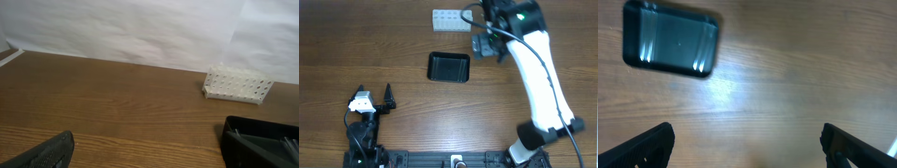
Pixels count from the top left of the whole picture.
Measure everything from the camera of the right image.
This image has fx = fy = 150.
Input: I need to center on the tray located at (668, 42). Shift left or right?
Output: left
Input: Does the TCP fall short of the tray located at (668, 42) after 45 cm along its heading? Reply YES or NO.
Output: NO
